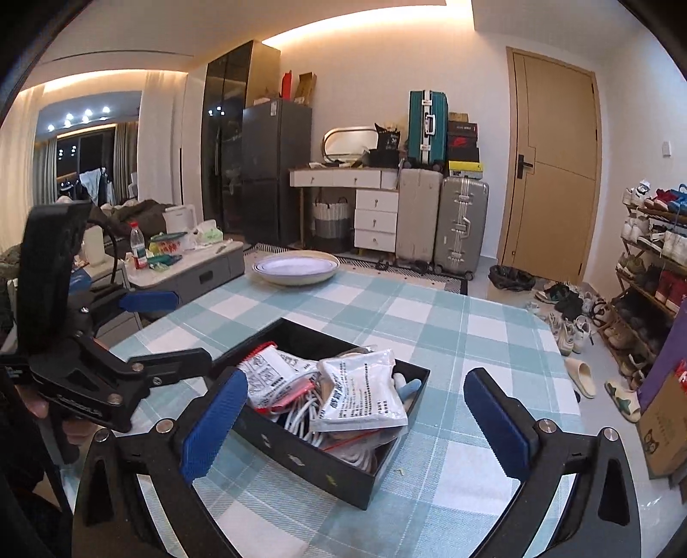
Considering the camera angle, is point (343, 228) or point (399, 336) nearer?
point (399, 336)

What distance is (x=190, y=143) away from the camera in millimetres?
2436

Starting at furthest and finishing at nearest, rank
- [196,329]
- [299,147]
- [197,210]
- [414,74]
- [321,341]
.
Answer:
[197,210] → [299,147] → [414,74] → [196,329] → [321,341]

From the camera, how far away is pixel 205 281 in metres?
1.016

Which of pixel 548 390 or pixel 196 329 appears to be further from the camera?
pixel 196 329

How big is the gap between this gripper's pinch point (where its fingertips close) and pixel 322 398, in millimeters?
99

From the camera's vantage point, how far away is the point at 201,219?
2807mm

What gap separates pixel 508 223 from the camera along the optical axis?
199.9 cm

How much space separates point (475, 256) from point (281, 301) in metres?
1.672

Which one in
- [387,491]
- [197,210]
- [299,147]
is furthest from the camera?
[197,210]

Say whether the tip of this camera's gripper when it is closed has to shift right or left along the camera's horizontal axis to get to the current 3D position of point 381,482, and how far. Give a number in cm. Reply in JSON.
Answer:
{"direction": "right", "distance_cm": 2.0}

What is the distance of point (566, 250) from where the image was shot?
1.830 m

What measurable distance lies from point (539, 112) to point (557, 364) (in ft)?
7.825

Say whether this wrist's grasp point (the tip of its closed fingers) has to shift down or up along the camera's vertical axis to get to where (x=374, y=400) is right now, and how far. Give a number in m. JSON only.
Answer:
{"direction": "down", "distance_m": 0.040}

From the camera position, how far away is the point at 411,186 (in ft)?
5.843

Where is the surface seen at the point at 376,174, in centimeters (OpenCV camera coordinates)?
(15.5, -93.3, 185.5)

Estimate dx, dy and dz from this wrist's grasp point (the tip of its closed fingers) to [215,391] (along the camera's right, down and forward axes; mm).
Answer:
(-53, -2, -46)

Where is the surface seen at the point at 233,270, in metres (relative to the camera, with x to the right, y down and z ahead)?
(-0.592, -0.129, 1.174)

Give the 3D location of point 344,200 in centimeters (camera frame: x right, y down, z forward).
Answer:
(-11.9, -93.4, 243.0)

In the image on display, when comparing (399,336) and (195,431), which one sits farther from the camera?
(399,336)

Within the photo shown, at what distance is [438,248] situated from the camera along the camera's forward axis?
6.203 ft

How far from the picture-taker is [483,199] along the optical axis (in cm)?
159.0

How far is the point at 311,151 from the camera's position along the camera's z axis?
7.931 ft

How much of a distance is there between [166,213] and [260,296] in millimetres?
1158

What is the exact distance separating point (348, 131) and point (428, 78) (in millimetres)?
934

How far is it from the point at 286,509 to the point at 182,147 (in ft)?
12.851

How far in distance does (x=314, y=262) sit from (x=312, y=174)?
5.620 feet
